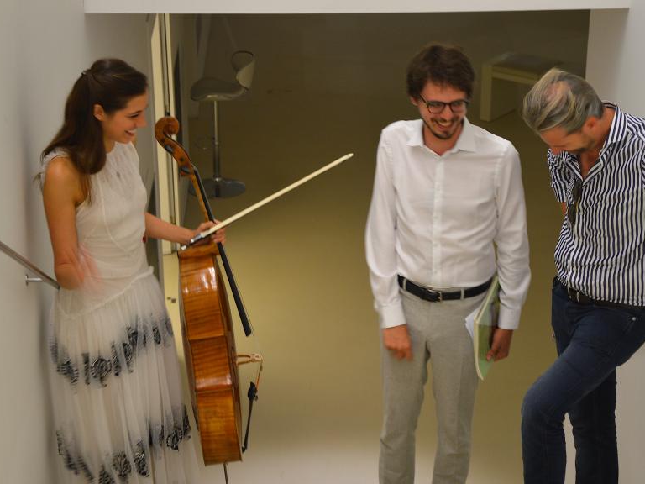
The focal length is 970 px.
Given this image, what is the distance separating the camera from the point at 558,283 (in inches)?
113

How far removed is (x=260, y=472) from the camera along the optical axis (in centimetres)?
428

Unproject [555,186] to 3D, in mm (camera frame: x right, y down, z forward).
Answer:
(687, -162, 2842)

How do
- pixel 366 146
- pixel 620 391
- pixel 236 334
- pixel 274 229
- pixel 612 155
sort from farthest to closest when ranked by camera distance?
pixel 366 146 → pixel 274 229 → pixel 236 334 → pixel 620 391 → pixel 612 155

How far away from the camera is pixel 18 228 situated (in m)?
2.70

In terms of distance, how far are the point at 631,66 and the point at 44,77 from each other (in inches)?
78.5

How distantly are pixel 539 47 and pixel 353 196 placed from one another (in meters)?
4.18

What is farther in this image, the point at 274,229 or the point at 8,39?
the point at 274,229

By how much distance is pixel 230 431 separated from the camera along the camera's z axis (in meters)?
3.15

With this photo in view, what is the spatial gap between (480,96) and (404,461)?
22.5ft

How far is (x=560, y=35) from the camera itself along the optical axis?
36.4 feet

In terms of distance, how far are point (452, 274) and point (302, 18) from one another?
1060cm

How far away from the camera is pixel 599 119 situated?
2486mm

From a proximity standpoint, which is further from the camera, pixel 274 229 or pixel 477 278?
pixel 274 229

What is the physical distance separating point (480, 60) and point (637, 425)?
763cm

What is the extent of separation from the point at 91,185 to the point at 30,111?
0.32m

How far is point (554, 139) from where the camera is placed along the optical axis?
97.6 inches

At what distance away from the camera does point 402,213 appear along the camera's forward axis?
2.86 meters

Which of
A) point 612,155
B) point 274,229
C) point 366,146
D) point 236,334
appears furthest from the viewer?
point 366,146

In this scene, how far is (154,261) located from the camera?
5.35m

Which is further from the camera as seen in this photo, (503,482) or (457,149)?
(503,482)

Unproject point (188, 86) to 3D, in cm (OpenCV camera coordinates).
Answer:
(-127, -147, 918)

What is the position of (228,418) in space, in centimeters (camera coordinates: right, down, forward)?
(-31, 57, 314)
